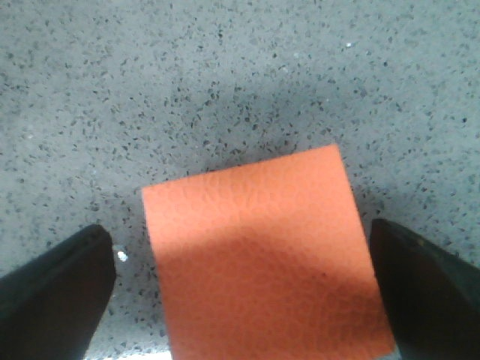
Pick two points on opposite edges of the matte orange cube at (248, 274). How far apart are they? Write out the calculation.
Physical size ≈ 5.7 cm
Edge pixels: (161, 294), (367, 248)
Apparent size = √((367 − 161)² + (294 − 248)²) = 211 px
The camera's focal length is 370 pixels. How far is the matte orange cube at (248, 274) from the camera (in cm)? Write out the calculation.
Depth = focal length × physical size / apparent size = 370 × 5.7 / 211 = 10.0 cm
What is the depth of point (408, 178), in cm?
16.9
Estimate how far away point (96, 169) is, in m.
0.168
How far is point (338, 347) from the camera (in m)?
0.096
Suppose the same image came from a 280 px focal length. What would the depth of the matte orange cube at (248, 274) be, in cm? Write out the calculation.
Depth = focal length × physical size / apparent size = 280 × 5.7 / 211 = 7.6 cm
